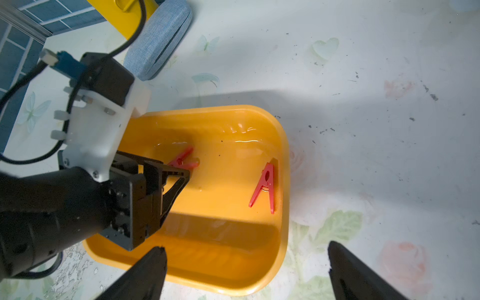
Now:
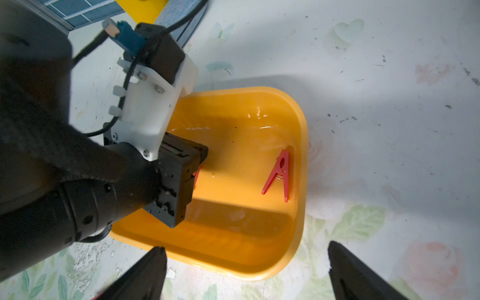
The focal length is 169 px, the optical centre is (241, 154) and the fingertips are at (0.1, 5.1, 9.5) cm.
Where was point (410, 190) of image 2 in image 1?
[383, 195]
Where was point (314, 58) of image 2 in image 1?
[295, 73]
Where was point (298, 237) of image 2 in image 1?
[284, 246]
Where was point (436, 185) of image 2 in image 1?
[404, 190]
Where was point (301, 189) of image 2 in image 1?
[285, 200]
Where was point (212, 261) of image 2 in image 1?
[201, 278]
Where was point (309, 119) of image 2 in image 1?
[292, 131]
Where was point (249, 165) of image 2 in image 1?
[236, 178]
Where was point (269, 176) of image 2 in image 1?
[255, 189]
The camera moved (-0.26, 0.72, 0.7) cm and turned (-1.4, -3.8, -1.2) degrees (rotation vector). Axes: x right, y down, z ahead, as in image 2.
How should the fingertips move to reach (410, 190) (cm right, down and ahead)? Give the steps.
In image 1: (383, 195)
Lens distortion: small
Without the rotation = (383, 195) rotated by (1.4, 3.8, 1.2) degrees = (401, 196)
Disparity in x = 401 - 410 = -9 px, too small to triangulate
Depth by eye ≈ 16.8 cm
Right of the camera ≈ 16.8 cm
Down from the camera ≈ 3.3 cm
From the fingertips = (right, down, depth) - fingertips = (16.8, 3.3, 16.8) - (0.1, 5.1, 9.5) = (16.7, -1.8, 7.3) cm
Would the fingertips close on that exact spot? no
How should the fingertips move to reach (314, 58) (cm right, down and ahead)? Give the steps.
In image 1: (295, 73)
Lens distortion: small
Without the rotation = (295, 73) rotated by (1.4, 3.8, 1.2) degrees = (310, 67)
Disparity in y = 67 - 58 = 9 px, too small to triangulate
Depth by eye ≈ 23.0 cm
Right of the camera ≈ 9.9 cm
Down from the camera ≈ -12.2 cm
From the fingertips = (right, down, depth) - fingertips = (9.9, -12.2, 23.0) - (0.1, 5.1, 9.5) = (9.8, -17.3, 13.5) cm
Would the fingertips close on that exact spot? no
